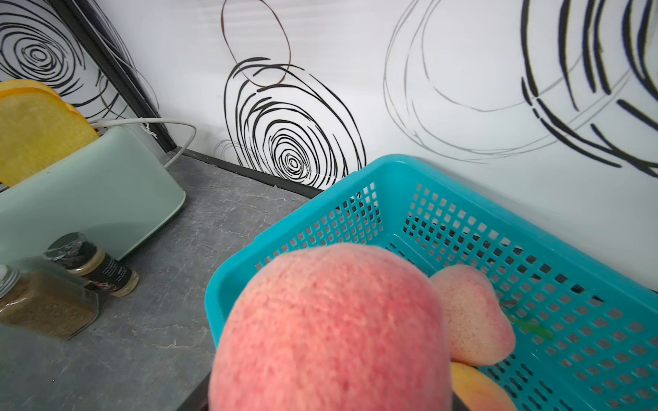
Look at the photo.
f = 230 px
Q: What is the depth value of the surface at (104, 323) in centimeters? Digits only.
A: 33.0
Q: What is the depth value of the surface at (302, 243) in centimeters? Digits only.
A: 25.9
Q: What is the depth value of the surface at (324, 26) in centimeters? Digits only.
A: 27.5
